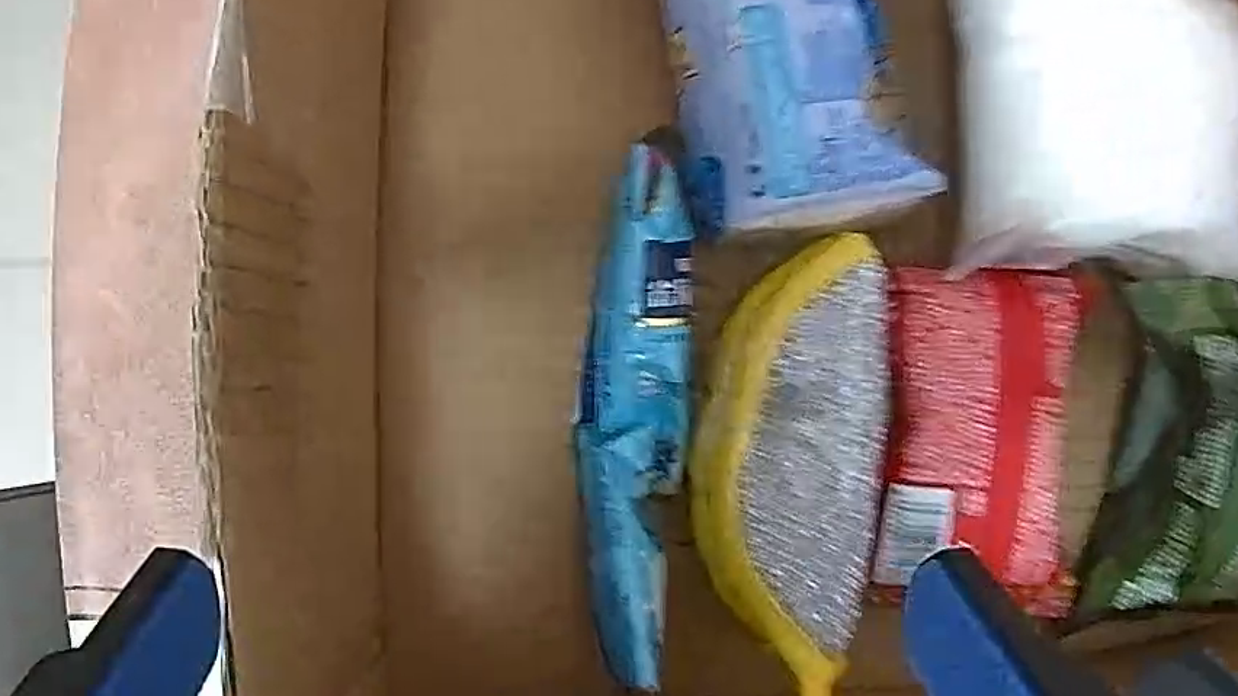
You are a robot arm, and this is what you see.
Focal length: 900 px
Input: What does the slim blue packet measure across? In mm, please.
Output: 30
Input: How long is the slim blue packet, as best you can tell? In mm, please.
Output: 131
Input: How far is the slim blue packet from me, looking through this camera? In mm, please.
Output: 232
